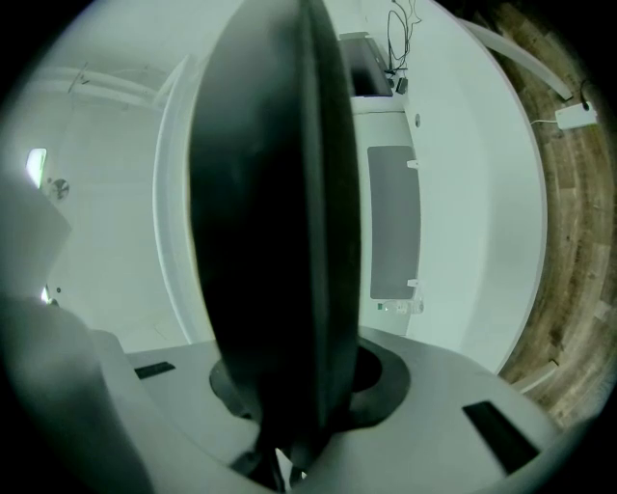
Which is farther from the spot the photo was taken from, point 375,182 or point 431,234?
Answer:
Point 375,182
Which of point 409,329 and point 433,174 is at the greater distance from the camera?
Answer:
Point 409,329
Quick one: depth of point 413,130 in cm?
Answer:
55.0 centimeters
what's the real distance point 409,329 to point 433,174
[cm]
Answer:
86.0 centimeters
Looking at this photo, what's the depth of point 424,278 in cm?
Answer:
61.5 centimeters
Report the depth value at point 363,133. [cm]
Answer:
67.0 centimeters
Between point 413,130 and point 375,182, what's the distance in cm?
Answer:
38.6 centimeters
